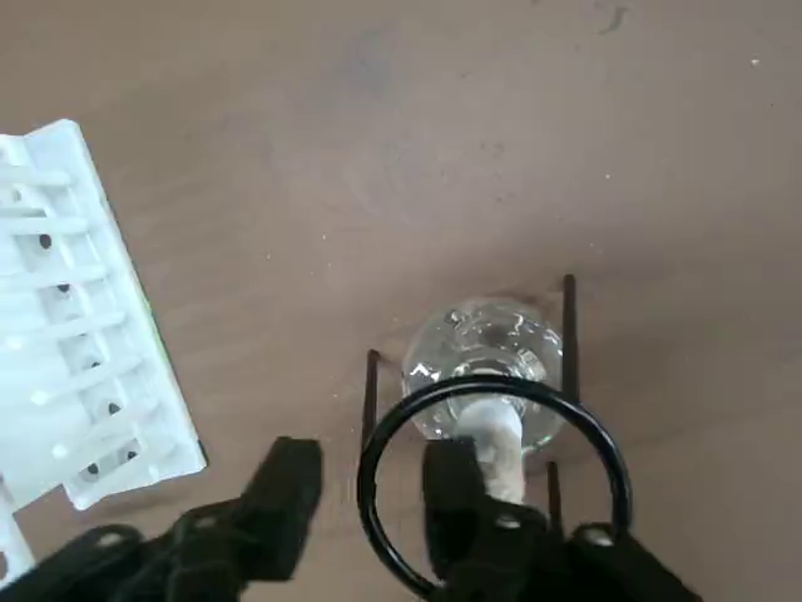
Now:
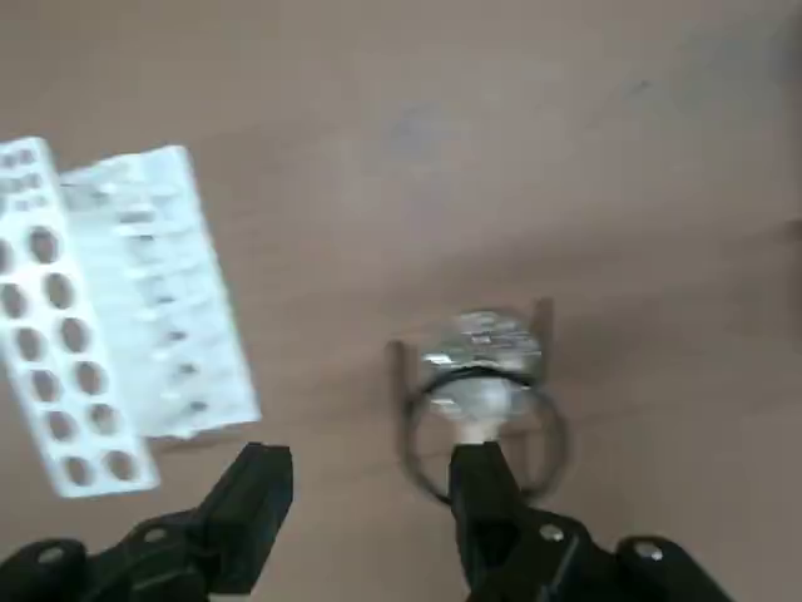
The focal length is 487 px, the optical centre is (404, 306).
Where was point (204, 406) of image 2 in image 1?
[133, 455]
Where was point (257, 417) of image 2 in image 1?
[202, 467]
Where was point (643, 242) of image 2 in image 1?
[698, 188]
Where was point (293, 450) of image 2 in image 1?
hidden
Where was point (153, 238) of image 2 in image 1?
[49, 244]
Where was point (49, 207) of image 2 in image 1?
out of view
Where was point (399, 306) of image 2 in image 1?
[369, 306]
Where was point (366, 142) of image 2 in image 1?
[306, 88]
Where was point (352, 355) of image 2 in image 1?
[315, 376]
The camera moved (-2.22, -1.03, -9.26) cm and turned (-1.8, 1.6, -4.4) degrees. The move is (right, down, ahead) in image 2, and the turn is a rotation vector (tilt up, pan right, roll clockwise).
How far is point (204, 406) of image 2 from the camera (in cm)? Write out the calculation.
Match in image 1: (133, 455)
Lens distortion: small
Without the rotation = (133, 455) rotated by (1.8, -1.6, 4.4) degrees = (107, 419)
Shift in x = 107 - 204 = -97 px
Pixels from centre = 107 - 404 = -297 px
Depth = (focal length × move right - pixels from centre × move ahead) / shift = (487 × (-2.22) - (-297) × (-9.26)) / (-97) = (-1081.14 - 2750.22) / (-97) = -3831.36 / (-97) = 39.5 cm
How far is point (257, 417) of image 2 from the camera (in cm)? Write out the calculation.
Match in image 1: (202, 467)
Lens distortion: small
Without the rotation = (202, 467) rotated by (1.8, -1.6, 4.4) degrees = (177, 436)
Shift in x = 177 - 257 = -80 px
Pixels from centre = 177 - 404 = -227 px
Depth = (focal length × move right - pixels from centre × move ahead) / shift = (487 × (-2.22) - (-227) × (-9.26)) / (-80) = (-1081.14 - 2102.02) / (-80) = -3183.16 / (-80) = 39.8 cm
